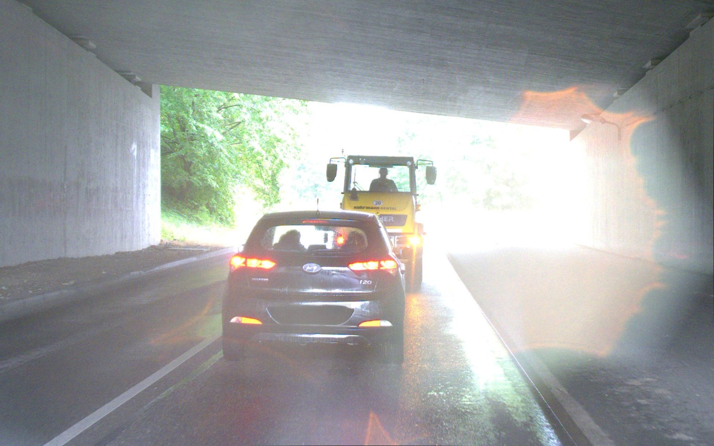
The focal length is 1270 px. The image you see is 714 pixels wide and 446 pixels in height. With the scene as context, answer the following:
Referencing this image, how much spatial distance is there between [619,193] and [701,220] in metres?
11.5

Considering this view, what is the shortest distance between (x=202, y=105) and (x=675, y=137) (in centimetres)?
2001

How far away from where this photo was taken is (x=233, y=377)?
11180 millimetres

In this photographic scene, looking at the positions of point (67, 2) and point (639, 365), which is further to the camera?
point (67, 2)

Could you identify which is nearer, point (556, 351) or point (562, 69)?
point (556, 351)

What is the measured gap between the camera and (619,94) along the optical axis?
1530 inches

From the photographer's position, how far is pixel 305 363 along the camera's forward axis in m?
11.6

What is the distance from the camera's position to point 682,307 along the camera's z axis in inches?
701

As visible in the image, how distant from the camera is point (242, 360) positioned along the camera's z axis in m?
11.2

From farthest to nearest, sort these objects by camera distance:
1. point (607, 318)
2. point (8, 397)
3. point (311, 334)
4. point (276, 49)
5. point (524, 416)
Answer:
point (276, 49)
point (607, 318)
point (311, 334)
point (8, 397)
point (524, 416)

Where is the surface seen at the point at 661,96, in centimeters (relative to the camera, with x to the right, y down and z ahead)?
(771, -306, 3208)

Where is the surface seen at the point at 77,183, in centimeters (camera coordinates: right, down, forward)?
(-643, -81, 2954)

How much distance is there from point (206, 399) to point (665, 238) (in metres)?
23.2

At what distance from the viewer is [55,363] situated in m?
12.0

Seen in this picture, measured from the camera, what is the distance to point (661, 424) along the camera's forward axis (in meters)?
8.25

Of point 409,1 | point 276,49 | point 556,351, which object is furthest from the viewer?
point 276,49

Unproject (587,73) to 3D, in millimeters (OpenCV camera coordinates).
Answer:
(6430, -3968, 35161)

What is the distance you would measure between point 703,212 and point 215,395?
1860 cm

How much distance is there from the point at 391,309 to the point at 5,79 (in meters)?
15.3

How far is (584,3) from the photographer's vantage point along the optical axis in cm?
2635

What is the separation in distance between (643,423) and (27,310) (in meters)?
11.1

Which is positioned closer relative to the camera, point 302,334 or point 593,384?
point 593,384

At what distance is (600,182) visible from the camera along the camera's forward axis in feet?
142
